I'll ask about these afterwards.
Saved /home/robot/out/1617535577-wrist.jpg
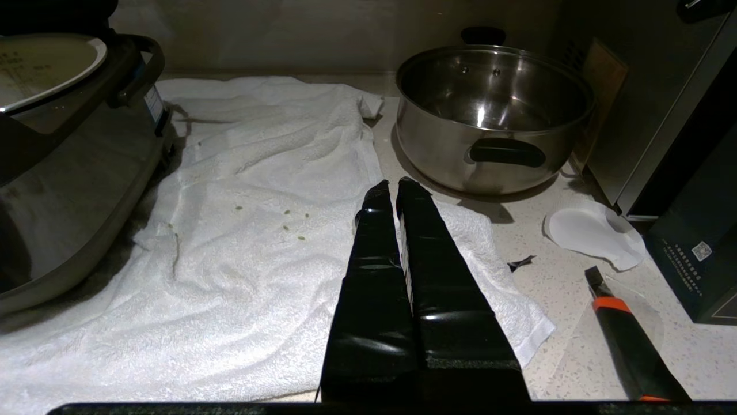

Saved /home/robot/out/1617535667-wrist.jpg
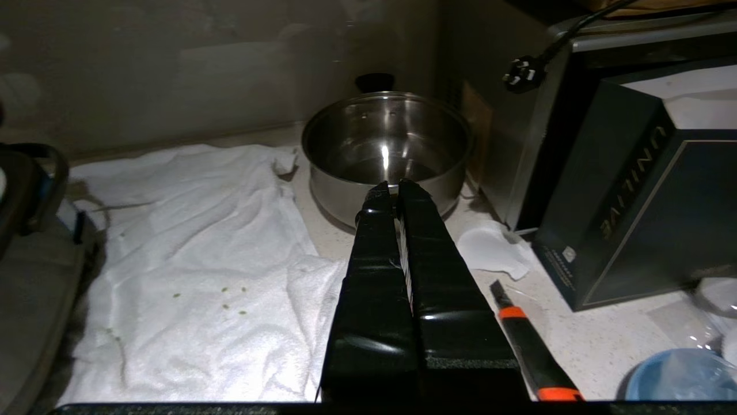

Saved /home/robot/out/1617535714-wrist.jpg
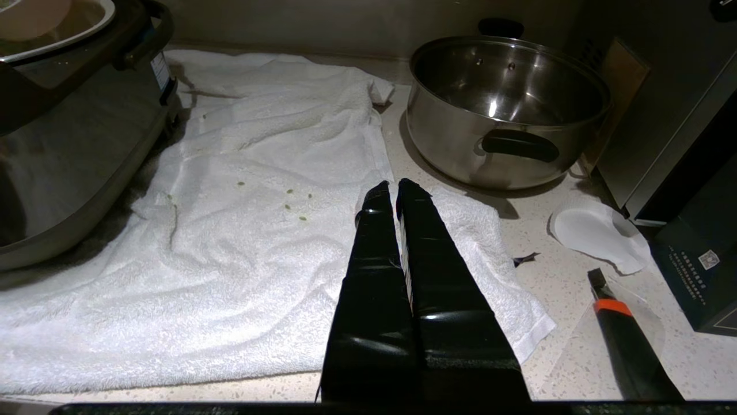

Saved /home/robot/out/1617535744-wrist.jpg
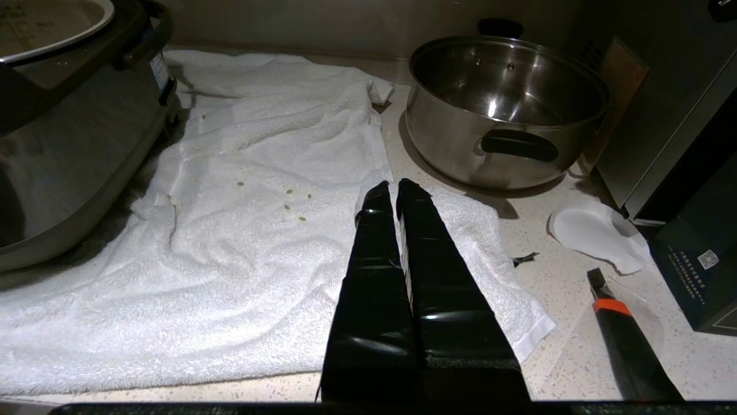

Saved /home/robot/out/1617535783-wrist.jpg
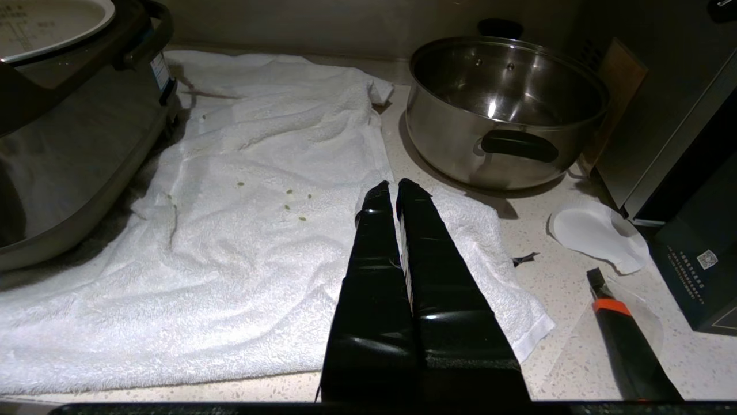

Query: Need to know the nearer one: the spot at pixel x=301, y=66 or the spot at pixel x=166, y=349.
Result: The spot at pixel x=166, y=349.
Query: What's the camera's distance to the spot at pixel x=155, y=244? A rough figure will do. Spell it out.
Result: Fifteen inches.
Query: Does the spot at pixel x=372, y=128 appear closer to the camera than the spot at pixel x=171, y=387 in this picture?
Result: No.
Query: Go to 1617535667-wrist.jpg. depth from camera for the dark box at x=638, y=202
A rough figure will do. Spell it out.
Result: Fourteen inches.
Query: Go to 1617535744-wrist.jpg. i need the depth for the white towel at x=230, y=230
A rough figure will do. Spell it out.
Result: Sixteen inches.
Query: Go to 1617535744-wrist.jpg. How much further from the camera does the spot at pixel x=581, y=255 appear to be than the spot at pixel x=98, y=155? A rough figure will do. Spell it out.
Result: Three inches.
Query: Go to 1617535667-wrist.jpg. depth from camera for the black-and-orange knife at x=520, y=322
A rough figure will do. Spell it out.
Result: Eighteen inches.
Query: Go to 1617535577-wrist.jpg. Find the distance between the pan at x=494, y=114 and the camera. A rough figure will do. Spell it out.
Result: Twenty-three inches.
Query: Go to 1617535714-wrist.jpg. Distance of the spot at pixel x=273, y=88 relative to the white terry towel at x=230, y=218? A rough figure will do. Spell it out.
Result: Eleven inches.
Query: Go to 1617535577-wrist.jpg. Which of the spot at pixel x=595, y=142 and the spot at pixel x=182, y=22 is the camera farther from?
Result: The spot at pixel x=182, y=22.
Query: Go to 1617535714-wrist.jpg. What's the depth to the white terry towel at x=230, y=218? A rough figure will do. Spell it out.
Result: Sixteen inches.
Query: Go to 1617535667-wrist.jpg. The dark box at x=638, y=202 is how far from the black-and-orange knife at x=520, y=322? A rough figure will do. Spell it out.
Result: Seven inches.
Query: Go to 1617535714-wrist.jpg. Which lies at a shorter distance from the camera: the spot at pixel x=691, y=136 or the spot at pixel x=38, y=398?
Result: The spot at pixel x=38, y=398.
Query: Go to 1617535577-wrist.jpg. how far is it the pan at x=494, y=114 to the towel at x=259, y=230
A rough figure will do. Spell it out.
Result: Sixteen inches.
